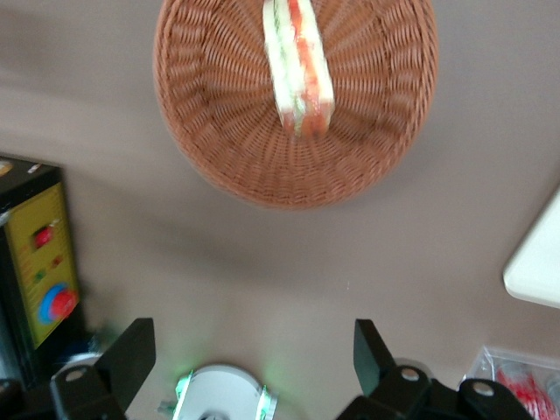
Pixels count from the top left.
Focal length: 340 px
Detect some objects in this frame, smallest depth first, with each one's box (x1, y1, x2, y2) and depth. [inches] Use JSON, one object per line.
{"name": "wrapped sandwich", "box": [262, 0, 334, 139], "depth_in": 11.4}
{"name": "brown wicker basket", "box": [154, 0, 438, 208], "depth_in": 15.6}
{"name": "white plastic object", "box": [503, 190, 560, 308], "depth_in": 19.1}
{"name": "yellow black control box", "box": [0, 157, 86, 388], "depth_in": 19.6}
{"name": "clear plastic container", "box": [465, 346, 560, 420], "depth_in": 22.3}

